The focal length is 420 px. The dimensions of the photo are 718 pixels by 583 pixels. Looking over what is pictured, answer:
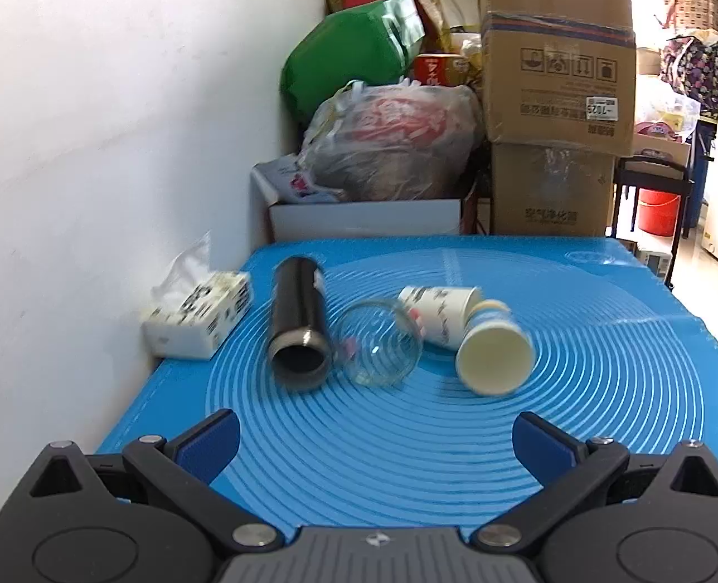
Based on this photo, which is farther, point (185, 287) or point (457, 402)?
point (185, 287)

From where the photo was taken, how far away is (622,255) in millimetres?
620

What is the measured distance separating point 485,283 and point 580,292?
138mm

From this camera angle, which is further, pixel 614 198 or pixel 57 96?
pixel 614 198

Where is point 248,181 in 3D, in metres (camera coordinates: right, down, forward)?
(-0.209, -0.209, 0.751)

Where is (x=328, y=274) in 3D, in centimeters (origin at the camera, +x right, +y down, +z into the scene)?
(-4.7, -2.6, 63.8)

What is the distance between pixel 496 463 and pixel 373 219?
21.37 inches

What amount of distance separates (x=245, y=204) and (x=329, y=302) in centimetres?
30.4

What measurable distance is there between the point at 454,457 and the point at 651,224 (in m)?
2.326

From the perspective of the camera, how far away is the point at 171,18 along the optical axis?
0.449 m

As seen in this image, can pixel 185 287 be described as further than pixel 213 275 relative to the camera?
No

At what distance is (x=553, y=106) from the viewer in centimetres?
58.6

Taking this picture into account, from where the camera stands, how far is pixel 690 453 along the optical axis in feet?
0.230

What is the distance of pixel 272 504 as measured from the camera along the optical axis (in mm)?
276

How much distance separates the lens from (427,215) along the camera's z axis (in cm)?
73.5

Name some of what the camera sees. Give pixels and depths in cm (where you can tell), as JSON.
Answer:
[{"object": "black metal tumbler", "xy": [298, 327], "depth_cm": 38.7}, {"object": "clear glass cup", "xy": [378, 344]}, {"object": "tissue box", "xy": [197, 314], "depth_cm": 44.5}, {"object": "blue mat", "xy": [573, 397], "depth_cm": 34.3}, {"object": "printed white paper cup", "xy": [440, 310], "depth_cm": 40.7}, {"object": "blue-and-yellow paper cup", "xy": [493, 350], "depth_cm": 34.9}]

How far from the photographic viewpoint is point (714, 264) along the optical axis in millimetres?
1592

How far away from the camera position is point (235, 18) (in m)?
0.630
